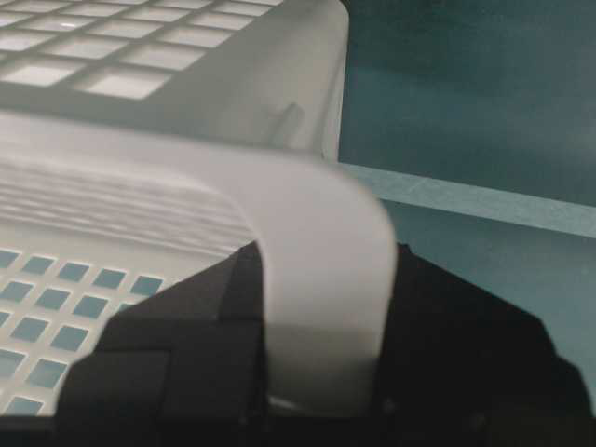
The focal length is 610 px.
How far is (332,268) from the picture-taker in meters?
0.086

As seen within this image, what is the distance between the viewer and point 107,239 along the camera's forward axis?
23.9 cm

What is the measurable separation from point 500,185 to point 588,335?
69 millimetres

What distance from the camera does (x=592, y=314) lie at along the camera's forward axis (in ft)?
0.692

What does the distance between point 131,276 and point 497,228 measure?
0.438 feet

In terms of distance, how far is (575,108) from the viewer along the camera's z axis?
173 mm

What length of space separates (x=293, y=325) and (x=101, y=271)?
0.516ft

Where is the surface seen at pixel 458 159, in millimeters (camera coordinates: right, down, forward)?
(52, -23, 191)

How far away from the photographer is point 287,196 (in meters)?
0.081

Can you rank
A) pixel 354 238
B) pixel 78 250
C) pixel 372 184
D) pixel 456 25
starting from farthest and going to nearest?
pixel 78 250 > pixel 372 184 > pixel 456 25 > pixel 354 238

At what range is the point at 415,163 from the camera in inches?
7.67

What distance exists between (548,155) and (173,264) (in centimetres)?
13.7

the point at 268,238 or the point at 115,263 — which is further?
the point at 115,263

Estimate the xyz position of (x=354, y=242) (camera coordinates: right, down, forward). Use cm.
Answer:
(0.8, 0.1, 8.4)

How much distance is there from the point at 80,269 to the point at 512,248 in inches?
6.24

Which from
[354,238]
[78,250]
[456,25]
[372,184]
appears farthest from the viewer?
[78,250]

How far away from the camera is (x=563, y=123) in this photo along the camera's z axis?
0.177 m

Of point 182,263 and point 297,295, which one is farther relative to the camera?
point 182,263

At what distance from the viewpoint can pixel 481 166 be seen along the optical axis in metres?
0.190

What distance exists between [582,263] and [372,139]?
81 mm

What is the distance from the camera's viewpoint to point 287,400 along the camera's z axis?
0.326 feet

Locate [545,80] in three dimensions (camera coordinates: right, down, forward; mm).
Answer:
(71, -43, 171)

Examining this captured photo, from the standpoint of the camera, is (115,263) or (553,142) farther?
(115,263)
